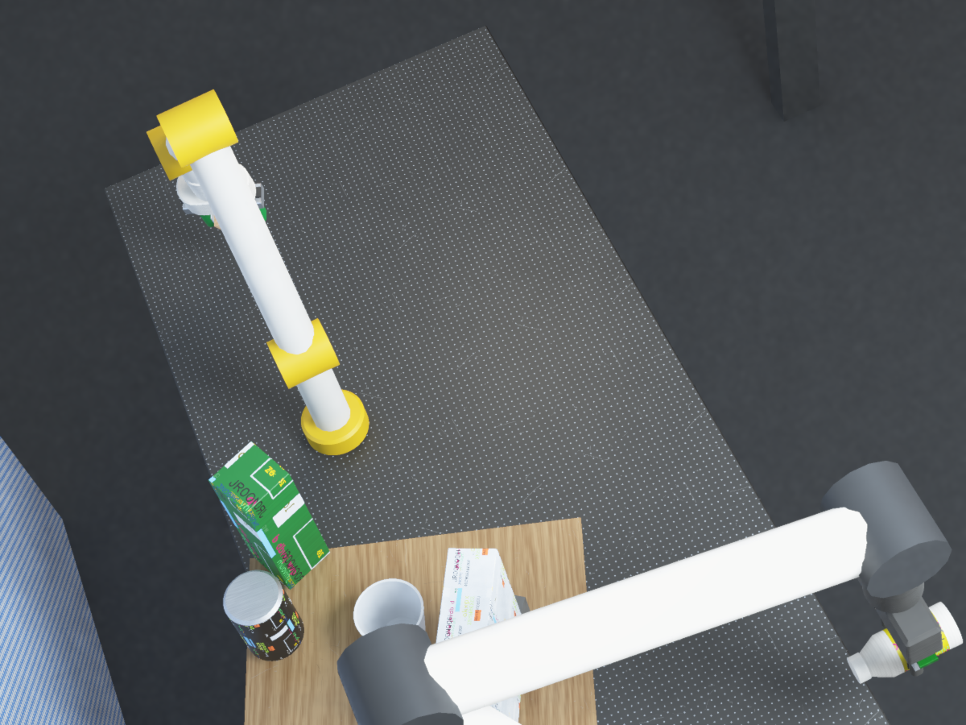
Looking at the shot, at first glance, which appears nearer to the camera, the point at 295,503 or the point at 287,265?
the point at 295,503

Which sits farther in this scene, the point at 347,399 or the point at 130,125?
the point at 130,125

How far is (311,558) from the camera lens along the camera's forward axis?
242.1cm

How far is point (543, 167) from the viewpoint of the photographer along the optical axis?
2.73 m

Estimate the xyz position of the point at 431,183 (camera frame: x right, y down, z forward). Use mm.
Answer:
(-75, -257, 2753)

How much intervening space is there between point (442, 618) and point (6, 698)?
69.6 cm

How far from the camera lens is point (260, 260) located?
2.27m

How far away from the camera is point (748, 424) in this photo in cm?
330.6

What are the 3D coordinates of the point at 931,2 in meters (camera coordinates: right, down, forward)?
(0.879, -0.706, 3.758)

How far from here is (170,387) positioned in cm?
357.6

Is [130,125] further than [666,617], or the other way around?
[130,125]

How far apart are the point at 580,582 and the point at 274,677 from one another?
0.40 meters

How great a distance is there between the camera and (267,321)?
234.0 centimetres

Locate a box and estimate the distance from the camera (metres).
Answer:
[270, 515], 2.299 metres

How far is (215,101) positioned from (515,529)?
26.16 inches

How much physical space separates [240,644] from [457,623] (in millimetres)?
1212

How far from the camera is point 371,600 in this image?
2.33 metres

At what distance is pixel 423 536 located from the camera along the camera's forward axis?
243.3cm
